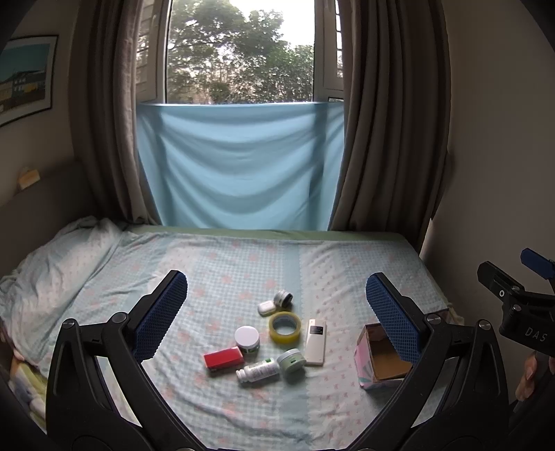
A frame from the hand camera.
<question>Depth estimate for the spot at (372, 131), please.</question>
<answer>Approximately 33 inches.</answer>
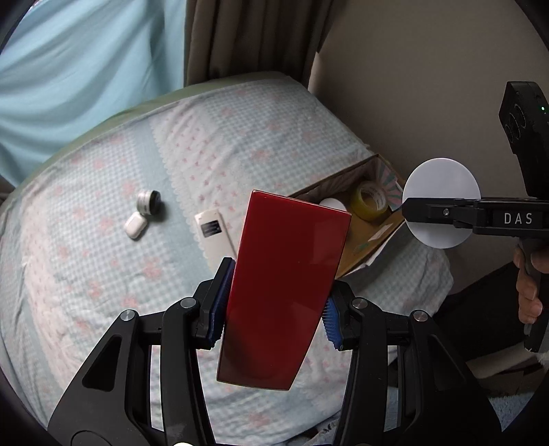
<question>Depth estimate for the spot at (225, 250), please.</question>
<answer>Approximately 16 inches.</answer>
